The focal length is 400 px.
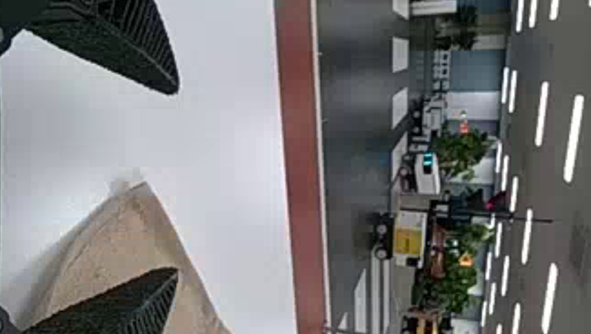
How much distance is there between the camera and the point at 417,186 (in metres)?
7.185

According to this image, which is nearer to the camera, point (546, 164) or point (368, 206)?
point (368, 206)

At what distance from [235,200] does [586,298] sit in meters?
5.691

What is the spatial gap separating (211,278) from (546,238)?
777.4cm

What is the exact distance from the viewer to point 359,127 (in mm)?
4440

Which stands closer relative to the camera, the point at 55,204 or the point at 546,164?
the point at 55,204

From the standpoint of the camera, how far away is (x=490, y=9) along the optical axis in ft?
41.439

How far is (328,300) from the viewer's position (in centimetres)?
362.8

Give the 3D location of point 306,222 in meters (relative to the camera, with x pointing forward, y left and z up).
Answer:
(3.034, -0.090, -0.428)

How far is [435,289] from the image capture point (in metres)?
10.051

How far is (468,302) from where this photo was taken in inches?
387.81

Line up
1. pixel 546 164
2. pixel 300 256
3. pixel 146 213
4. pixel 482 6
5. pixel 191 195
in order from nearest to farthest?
pixel 146 213 < pixel 191 195 < pixel 300 256 < pixel 546 164 < pixel 482 6

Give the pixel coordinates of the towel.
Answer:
(171, 309)

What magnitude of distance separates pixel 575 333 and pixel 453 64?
35.725ft

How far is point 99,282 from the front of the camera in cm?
25.6

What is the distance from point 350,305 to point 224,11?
4363 millimetres

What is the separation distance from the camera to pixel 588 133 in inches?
191.53

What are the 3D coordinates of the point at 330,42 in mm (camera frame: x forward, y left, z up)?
(3366, -300, 1058)
